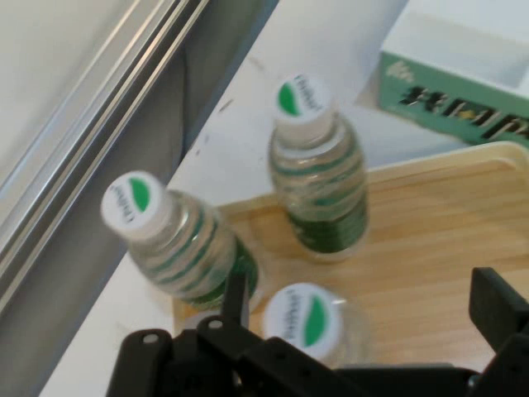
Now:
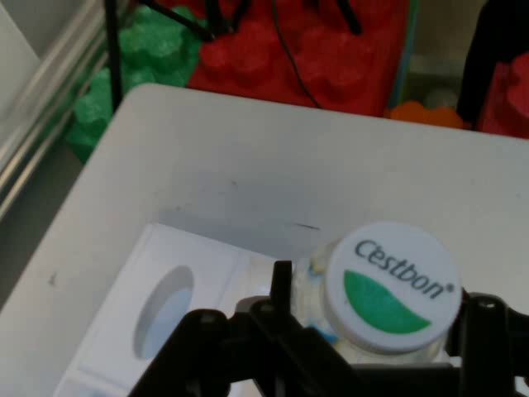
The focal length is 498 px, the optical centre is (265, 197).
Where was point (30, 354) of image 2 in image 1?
[316, 39]
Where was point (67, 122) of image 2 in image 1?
out of view
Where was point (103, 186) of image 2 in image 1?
out of view
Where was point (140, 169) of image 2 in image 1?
out of view
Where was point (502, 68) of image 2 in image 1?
out of view
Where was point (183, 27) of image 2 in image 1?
out of view
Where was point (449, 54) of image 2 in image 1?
out of view
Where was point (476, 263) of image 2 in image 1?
out of view
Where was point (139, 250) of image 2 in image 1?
out of view
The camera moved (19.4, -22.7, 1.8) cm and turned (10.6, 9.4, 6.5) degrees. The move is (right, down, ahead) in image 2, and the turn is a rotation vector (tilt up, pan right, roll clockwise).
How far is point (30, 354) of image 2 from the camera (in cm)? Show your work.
Match in image 1: (316, 39)
Lens distortion: small
Corrected for the turn = (316, 39) rotated by (-10.6, -9.4, -6.5) degrees = (221, 136)
Parallax in y = 136 − 354 = -218 px
Pixels from centre = 136 − 197 = -61 px
Depth = (focal length × move down − pixels from centre × move ahead) ÷ parallax = (498 × (-22.7) − (-61) × 1.8) ÷ (-218) = (-11304.6 − (-109.8)) ÷ (-218) = -11194.8 ÷ (-218) = 51.4 cm
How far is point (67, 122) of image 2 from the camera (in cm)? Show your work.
Match in image 1: out of view, so can't triangulate
Estimated depth ≈ 80.0 cm
